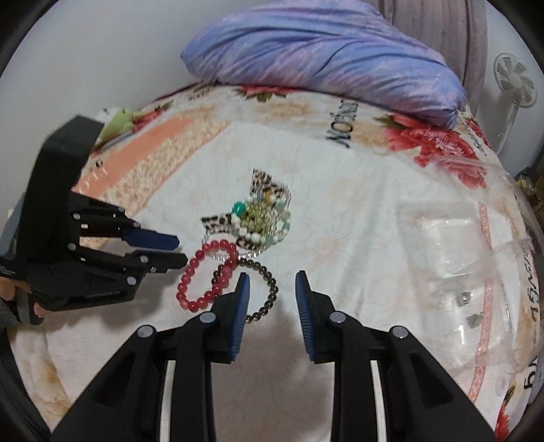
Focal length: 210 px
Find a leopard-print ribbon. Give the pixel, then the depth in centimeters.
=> <260, 182>, 26.0 centimetres
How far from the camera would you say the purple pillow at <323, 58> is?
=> Roughly 39.0 centimetres from the viewpoint.
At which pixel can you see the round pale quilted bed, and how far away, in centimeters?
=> No round pale quilted bed in view, so I can't say.
